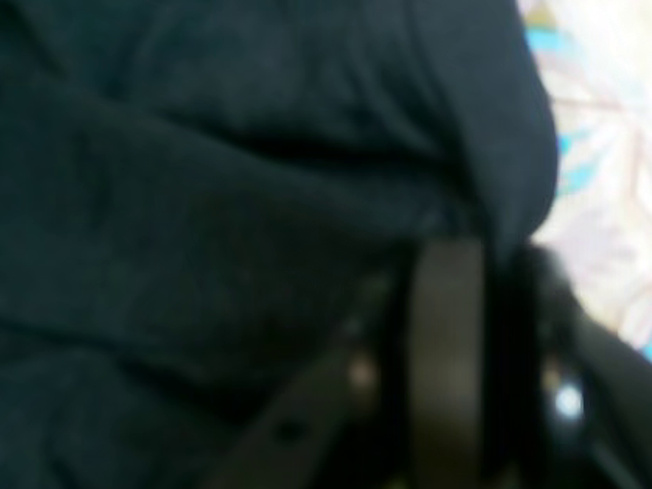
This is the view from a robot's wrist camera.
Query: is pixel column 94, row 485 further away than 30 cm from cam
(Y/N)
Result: N
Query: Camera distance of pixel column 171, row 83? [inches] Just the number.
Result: 6.4
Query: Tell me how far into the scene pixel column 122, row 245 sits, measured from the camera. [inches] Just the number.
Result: 6.2
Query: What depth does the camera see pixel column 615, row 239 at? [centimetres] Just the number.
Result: 16.4
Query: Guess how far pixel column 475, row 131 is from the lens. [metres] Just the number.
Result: 0.145
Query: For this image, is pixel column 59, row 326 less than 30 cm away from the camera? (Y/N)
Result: Y
